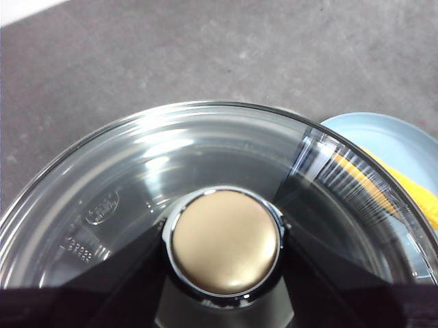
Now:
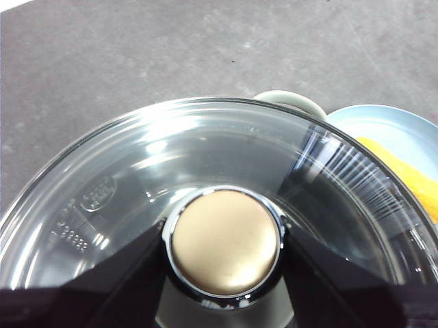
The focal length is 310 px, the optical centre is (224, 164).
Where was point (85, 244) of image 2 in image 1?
[89, 255]
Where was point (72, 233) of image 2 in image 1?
[78, 245]
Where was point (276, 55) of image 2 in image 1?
[271, 64]
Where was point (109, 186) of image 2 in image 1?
[112, 200]
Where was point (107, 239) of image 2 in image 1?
[110, 249]
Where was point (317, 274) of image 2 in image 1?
on the gripper
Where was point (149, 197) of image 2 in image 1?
[150, 207]
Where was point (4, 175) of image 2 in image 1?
[10, 185]
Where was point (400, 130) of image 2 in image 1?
[390, 137]
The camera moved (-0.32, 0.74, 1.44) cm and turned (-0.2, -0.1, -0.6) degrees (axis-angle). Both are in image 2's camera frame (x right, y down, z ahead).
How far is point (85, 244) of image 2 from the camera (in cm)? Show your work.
In image 1: (89, 255)
Lens distortion: small
With the camera's turn undone = (89, 255) rotated by (0.2, 0.1, 0.6) degrees = (89, 252)
Shift in y = 252 - 244 = 8 px, too small to triangulate
Depth: about 18.2 cm
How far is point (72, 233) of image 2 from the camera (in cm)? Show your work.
In image 1: (78, 245)
Lens distortion: small
With the camera's turn undone = (78, 245) rotated by (0.2, 0.1, 0.6) degrees = (78, 242)
Shift in y = 242 - 233 = 9 px, too small to triangulate
Depth: about 17.8 cm
